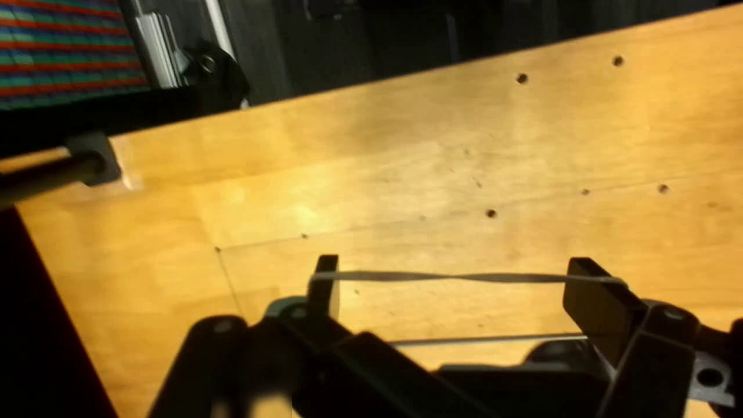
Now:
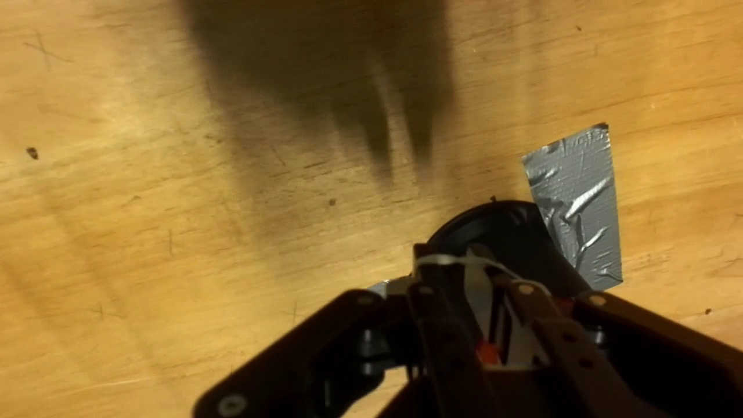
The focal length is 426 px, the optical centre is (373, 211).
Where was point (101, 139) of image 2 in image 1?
[386, 288]
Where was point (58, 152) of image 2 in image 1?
[368, 291]
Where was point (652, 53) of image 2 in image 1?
[653, 272]
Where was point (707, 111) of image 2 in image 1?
[692, 301]
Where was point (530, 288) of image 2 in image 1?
on the gripper
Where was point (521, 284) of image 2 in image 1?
on the gripper
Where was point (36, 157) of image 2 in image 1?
[358, 292]
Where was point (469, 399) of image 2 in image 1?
on the gripper
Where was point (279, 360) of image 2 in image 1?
on the gripper
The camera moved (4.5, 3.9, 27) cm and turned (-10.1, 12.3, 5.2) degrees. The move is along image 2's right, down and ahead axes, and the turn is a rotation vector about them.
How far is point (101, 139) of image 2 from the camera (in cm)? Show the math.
Same point in image 1: (386, 288)
Lens distortion: small
With the camera's turn undone = (386, 288) rotated by (10.1, -12.3, -5.2) degrees = (298, 215)
Shift in x = 298 - 101 = 197 px
Pixels from centre = 298 - 373 = -75 px
Depth = (focal length × move right - pixels from centre × move ahead) / shift = (426 × 4.5 - (-75) × 27) / 197 = (1917 - (-2025)) / 197 = 3942 / 197 = 20.0 cm
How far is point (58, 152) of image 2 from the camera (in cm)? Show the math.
Same point in image 1: (368, 291)
Lens distortion: small
With the camera's turn undone = (368, 291) rotated by (10.1, -12.3, -5.2) degrees = (280, 220)
Shift in x = 280 - 58 = 222 px
Pixels from centre = 280 - 373 = -93 px
Depth = (focal length × move right - pixels from centre × move ahead) / shift = (426 × 4.5 - (-93) × 27) / 222 = (1917 - (-2511)) / 222 = 4428 / 222 = 19.9 cm
